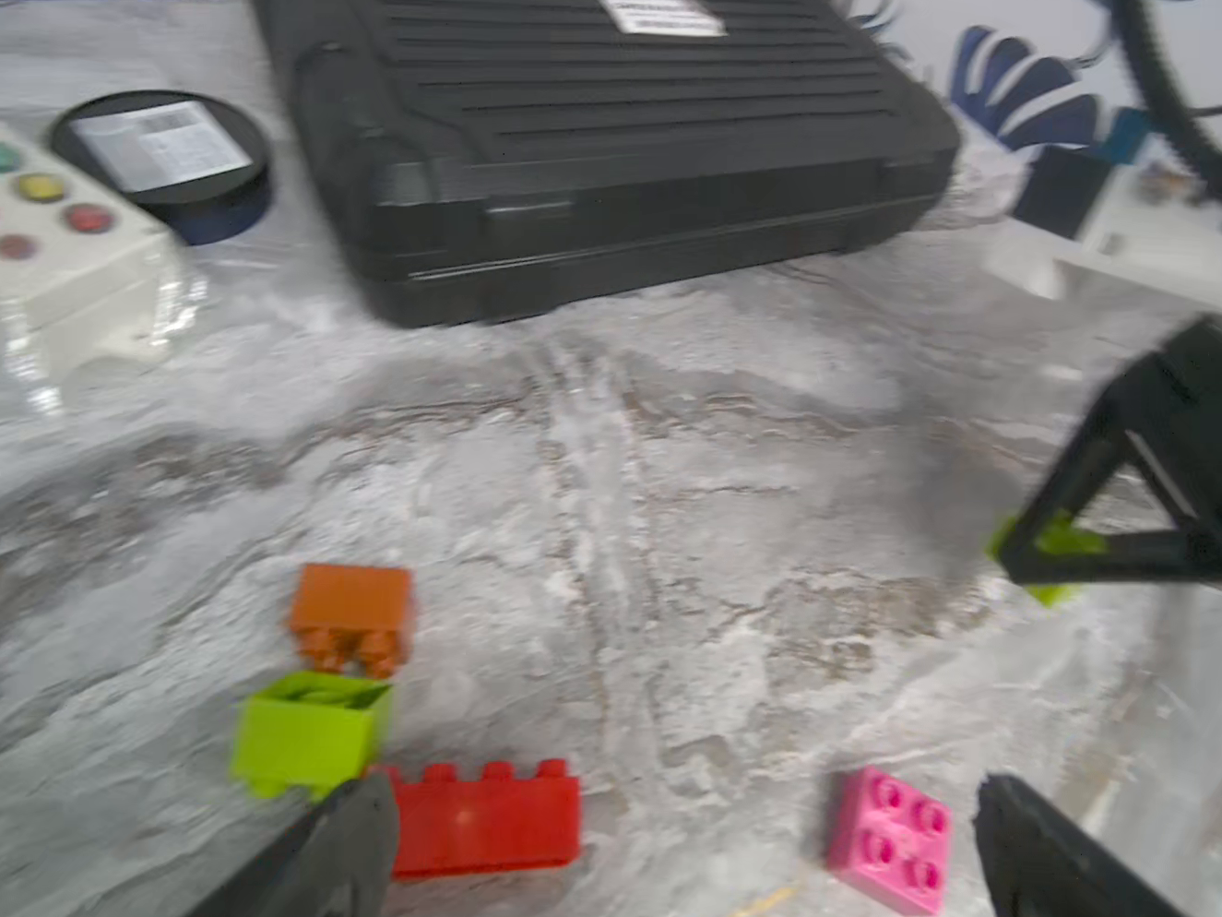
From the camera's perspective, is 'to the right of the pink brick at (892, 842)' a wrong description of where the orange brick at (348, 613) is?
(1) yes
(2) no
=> 1
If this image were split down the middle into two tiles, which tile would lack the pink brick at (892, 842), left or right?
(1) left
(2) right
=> 1
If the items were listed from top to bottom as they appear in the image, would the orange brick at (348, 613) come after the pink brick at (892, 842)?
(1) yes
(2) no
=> 2
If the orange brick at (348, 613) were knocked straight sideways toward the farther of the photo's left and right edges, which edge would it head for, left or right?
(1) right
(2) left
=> 1
